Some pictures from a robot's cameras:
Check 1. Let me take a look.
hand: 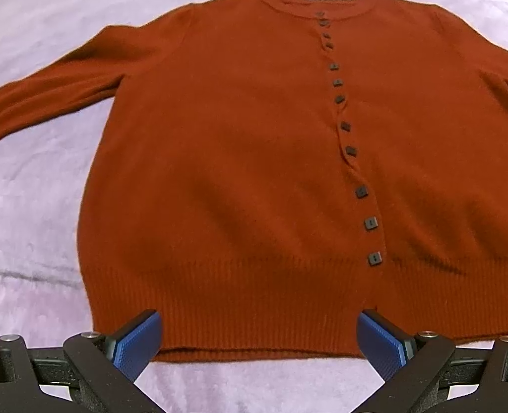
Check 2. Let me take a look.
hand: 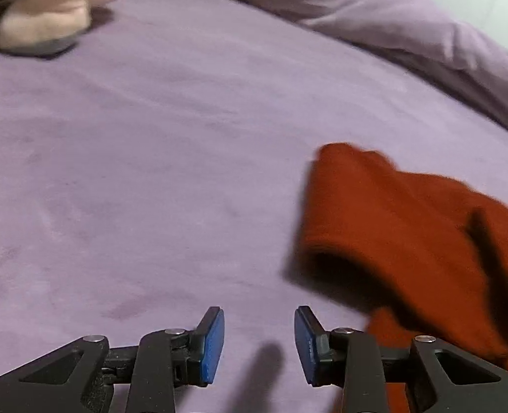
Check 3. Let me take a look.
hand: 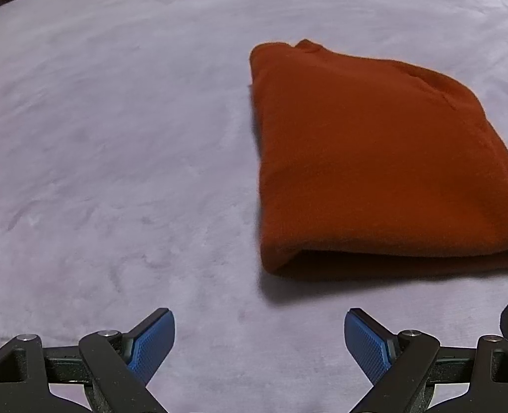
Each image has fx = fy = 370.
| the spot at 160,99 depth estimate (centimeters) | 40.0 |
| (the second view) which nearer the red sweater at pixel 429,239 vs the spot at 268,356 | spot at 268,356 |
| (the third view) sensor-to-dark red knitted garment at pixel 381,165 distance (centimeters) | 26.0 |
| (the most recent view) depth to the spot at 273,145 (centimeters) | 28.3 |
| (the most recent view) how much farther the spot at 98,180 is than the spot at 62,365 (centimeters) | 25.6 |
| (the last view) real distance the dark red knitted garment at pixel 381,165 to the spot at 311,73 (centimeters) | 12.4 |
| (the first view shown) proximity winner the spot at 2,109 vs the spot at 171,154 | spot at 171,154 |
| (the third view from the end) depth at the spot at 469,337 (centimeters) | 24.0 |
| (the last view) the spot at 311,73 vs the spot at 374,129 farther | spot at 311,73 |
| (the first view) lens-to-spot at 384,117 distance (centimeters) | 34.8 |
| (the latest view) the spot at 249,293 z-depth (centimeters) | 26.3 |
